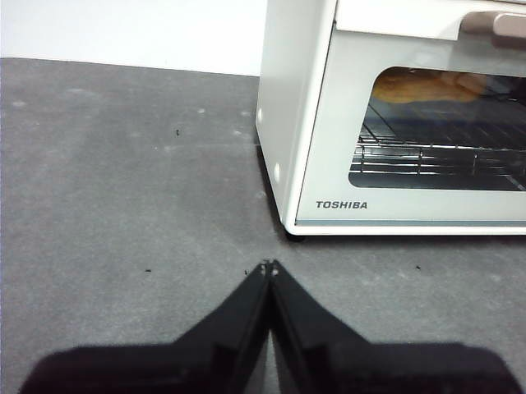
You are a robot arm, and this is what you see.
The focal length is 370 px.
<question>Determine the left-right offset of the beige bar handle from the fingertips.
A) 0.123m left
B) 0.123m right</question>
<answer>B</answer>
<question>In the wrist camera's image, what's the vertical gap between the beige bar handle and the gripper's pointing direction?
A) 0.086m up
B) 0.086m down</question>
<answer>A</answer>
